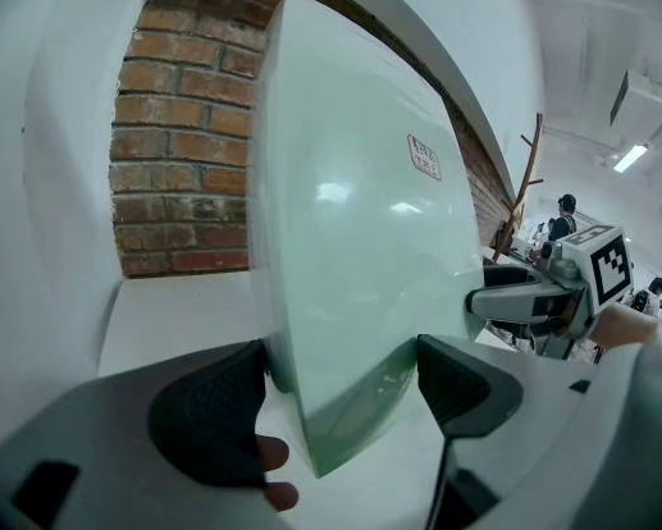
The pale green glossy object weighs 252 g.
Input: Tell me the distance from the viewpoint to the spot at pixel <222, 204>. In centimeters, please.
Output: Roughly 35 centimetres
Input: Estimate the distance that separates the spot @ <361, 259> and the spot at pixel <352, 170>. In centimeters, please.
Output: Roughly 4 centimetres
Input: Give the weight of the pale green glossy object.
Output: 252 g
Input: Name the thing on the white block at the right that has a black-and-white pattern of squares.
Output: a fiducial marker
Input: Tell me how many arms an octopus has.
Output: An octopus has eight arms.
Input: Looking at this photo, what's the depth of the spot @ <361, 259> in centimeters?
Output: Roughly 8 centimetres
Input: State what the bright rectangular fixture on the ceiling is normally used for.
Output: lighting the room
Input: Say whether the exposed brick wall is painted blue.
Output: No, the exposed bricks are reddish-brown.
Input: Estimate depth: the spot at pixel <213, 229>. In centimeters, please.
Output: Roughly 36 centimetres
